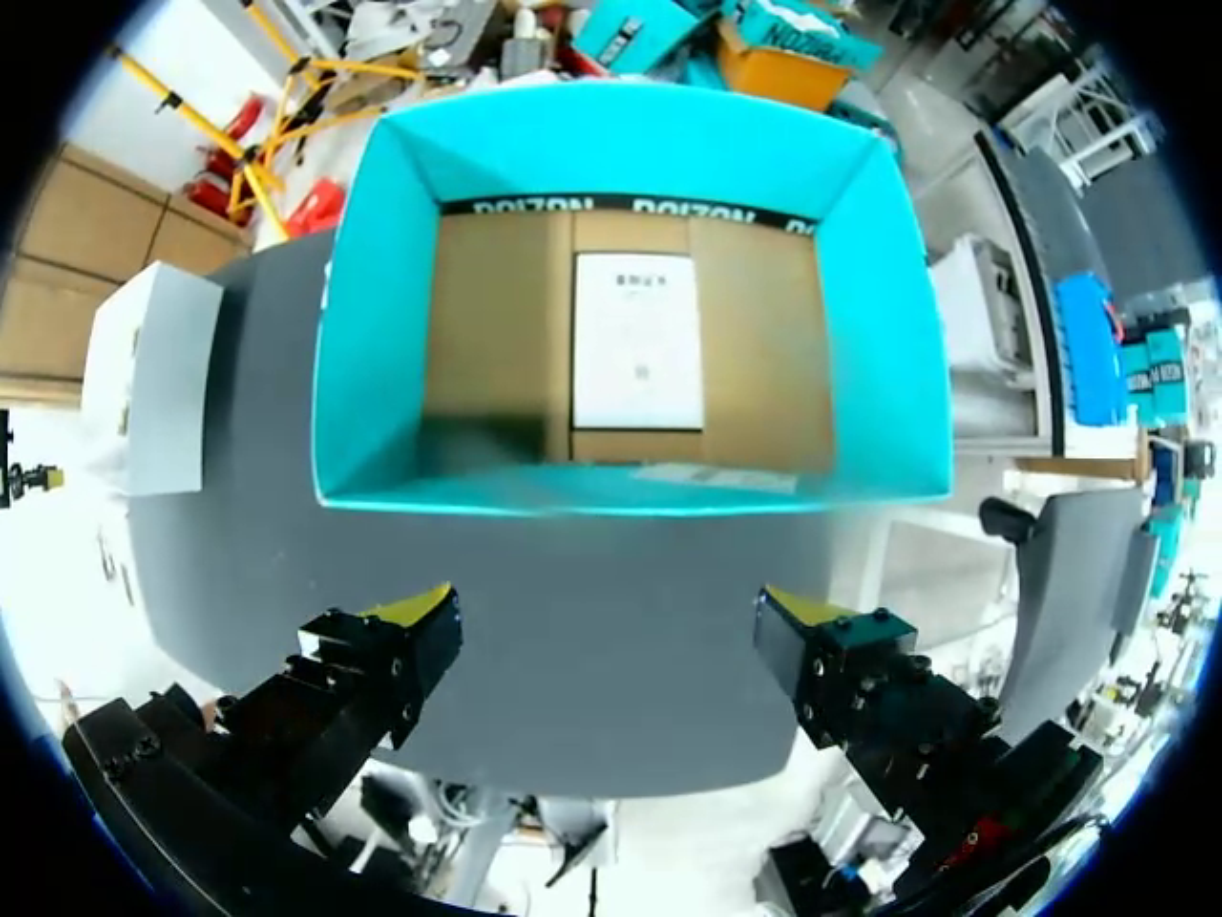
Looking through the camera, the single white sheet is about 0.345 meters away.
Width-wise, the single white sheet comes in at 0.112 meters.
